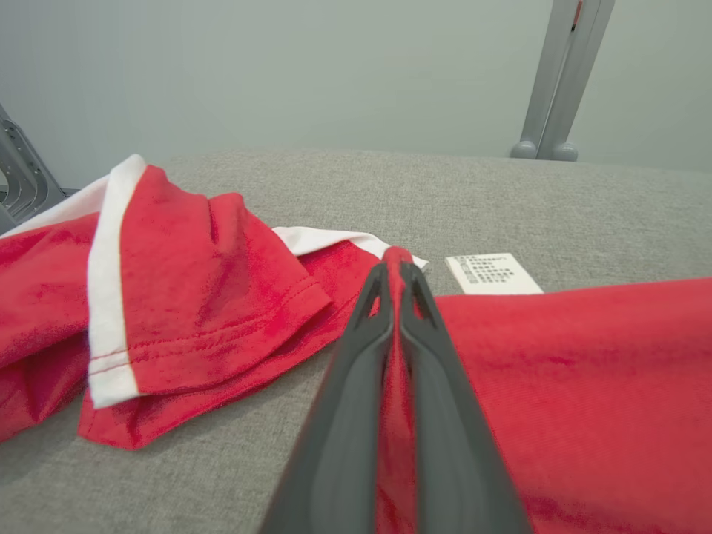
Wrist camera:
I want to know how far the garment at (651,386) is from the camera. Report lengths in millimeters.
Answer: Close to 124 mm.
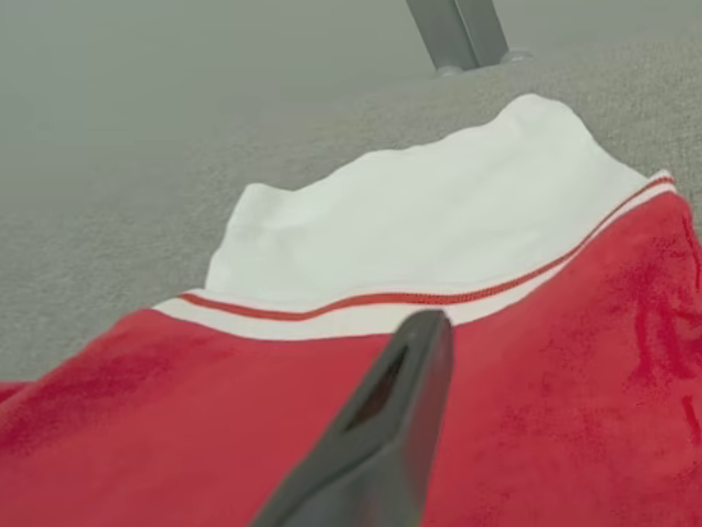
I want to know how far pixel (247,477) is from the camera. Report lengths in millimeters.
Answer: Close to 186 mm.
